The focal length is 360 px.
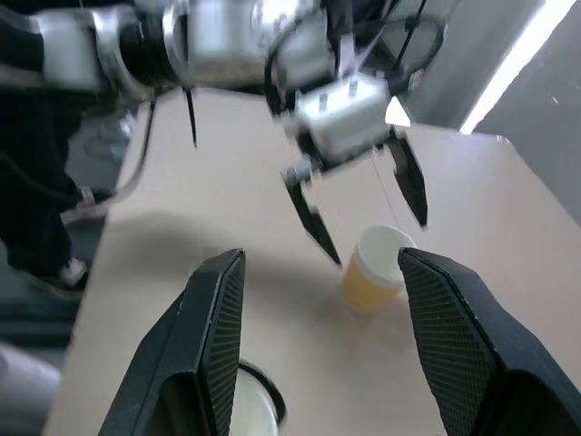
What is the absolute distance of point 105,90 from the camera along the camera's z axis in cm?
29.7

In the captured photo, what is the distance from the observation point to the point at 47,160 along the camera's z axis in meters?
0.84

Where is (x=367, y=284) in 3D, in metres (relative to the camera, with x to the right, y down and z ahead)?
(0.087, 0.070, 0.378)

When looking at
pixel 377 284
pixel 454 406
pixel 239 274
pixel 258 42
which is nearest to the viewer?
pixel 454 406

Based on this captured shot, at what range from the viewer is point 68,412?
29.2 cm

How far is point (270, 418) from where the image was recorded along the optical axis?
0.718 feet

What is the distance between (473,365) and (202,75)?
275 millimetres

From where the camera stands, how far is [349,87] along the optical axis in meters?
0.22

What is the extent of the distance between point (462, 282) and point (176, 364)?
6.0cm

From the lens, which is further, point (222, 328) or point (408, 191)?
point (408, 191)

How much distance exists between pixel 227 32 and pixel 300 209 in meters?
0.14

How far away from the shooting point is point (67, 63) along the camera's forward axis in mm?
280

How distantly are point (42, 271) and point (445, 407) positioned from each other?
4.037ft

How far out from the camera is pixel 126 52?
0.927 ft

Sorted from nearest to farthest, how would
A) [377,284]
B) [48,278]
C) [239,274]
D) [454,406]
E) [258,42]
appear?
[454,406], [239,274], [258,42], [377,284], [48,278]

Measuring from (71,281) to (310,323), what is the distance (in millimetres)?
991

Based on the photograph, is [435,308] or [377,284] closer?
[435,308]

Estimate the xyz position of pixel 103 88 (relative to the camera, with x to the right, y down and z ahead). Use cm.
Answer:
(-15.1, -10.8, 29.5)

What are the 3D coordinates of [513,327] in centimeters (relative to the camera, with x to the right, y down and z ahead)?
(4.2, 2.0, 6.6)

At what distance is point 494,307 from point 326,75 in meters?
0.22

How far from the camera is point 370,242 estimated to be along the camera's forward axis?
1.290 feet

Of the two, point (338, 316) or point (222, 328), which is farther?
point (338, 316)

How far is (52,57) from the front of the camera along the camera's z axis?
27.8 centimetres
